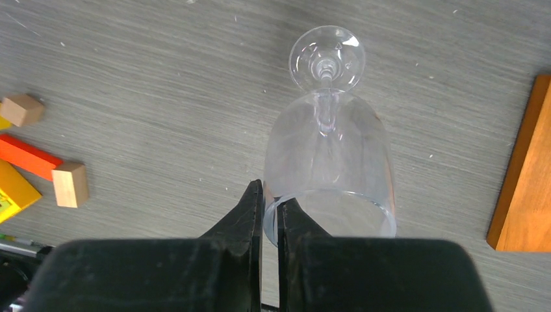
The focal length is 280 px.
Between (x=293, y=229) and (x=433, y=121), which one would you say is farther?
(x=433, y=121)

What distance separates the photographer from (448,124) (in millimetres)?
314

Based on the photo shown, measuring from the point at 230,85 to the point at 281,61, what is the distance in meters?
0.061

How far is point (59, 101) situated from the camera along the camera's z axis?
324 millimetres

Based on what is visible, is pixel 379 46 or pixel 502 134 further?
pixel 502 134

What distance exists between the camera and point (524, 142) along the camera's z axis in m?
0.305

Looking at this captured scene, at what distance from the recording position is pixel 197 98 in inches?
12.45

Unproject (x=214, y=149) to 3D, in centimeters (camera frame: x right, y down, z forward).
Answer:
(-7.6, -0.8, 33.8)

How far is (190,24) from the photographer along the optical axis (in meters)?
0.289

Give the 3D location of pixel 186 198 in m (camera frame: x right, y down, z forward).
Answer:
(-0.118, 0.054, 0.363)

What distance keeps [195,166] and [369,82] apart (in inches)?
8.84

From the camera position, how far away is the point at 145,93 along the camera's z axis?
316 mm

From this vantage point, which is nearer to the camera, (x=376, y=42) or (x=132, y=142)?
(x=376, y=42)

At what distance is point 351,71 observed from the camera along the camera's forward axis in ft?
0.940

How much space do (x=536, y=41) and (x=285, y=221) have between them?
0.348 metres

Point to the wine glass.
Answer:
(328, 169)

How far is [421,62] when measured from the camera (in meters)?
0.292

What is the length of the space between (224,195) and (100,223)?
7.21 inches
